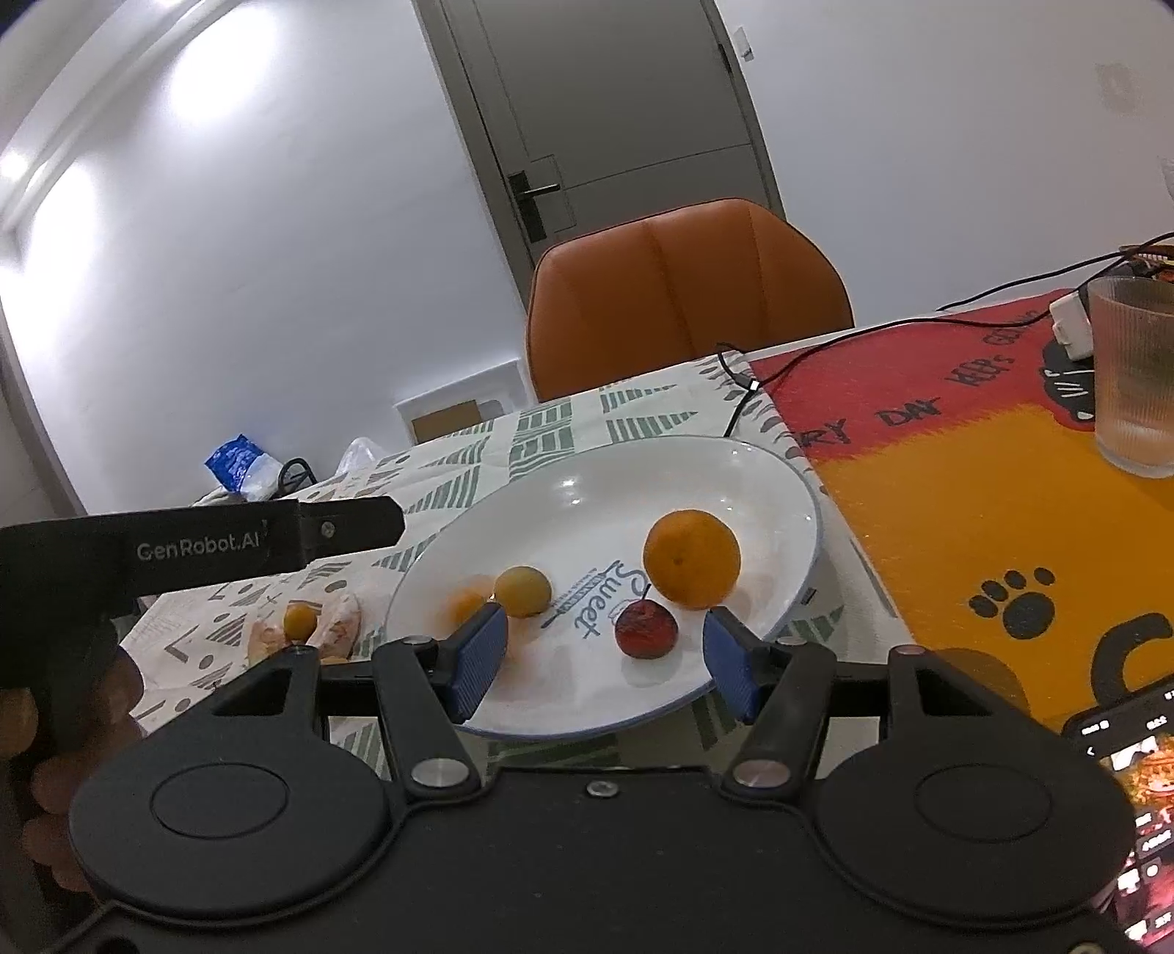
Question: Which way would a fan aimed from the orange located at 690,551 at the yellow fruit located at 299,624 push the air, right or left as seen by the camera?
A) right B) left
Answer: B

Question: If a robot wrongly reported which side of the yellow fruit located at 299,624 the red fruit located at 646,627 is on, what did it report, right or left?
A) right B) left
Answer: B

